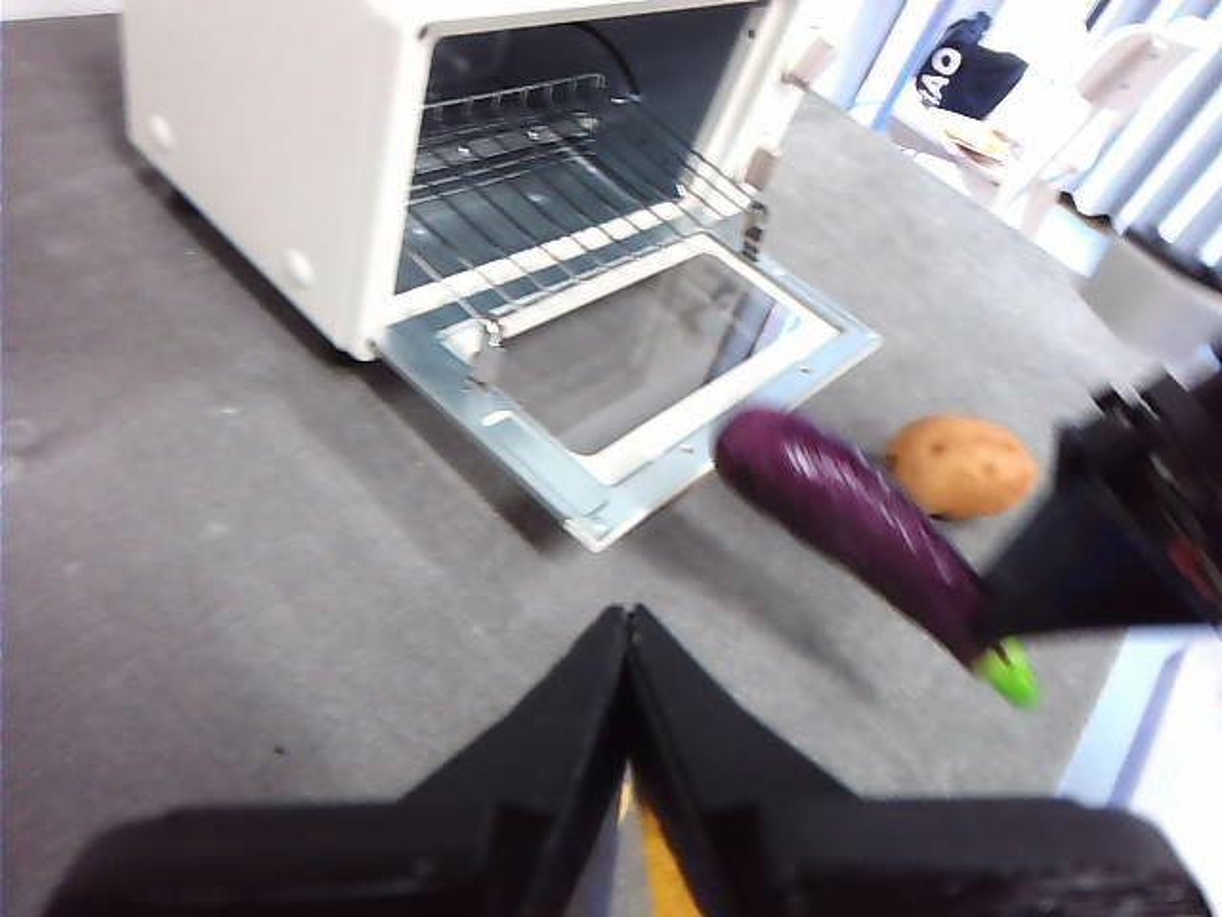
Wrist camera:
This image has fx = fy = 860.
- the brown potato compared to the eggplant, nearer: eggplant
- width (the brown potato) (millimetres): 60
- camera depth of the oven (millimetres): 404
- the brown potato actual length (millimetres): 87
